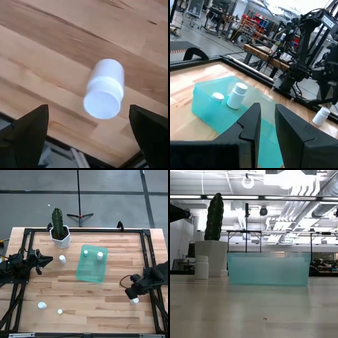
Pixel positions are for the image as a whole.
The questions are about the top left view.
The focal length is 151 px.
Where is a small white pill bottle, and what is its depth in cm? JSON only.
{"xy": [104, 88], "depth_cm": 13.7}
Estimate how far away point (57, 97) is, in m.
0.251
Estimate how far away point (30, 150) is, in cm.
7.3
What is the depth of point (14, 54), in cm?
23.1
